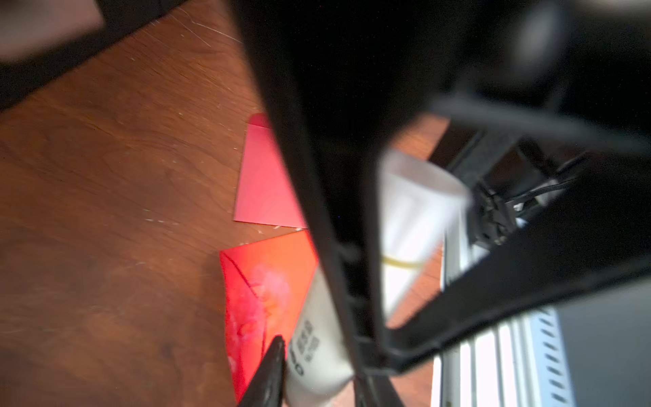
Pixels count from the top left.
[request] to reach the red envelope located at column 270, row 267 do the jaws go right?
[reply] No
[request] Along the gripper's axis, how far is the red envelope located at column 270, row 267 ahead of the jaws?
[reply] Around 9.0 cm
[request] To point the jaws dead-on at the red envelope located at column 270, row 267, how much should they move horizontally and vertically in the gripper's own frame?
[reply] 4.3 cm left and 4.0 cm down
